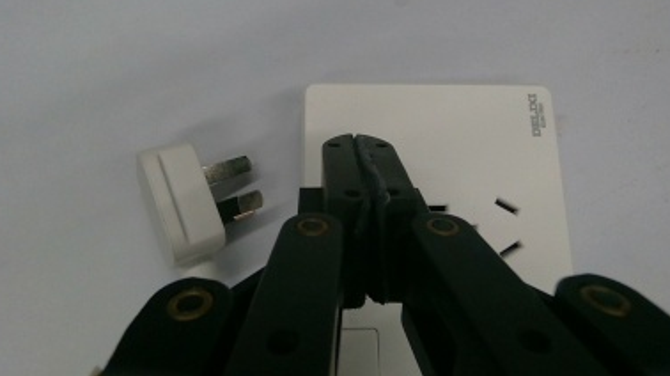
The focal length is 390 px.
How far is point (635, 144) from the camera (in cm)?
15.4
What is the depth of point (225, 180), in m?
0.147
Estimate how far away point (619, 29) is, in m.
0.164
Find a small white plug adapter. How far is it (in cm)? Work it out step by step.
Pixel: (190, 217)
Edge pixels: (184, 145), (220, 247)
Size in pixels = sqrt((220 - 184)^2 + (247 - 145)^2) = 108 px
Real size ≈ 3.3 cm
Depth = focal length * real size / size in pixels = 390 * 3.3 / 108 = 11.9 cm
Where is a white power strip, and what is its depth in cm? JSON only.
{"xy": [470, 133], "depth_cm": 12.8}
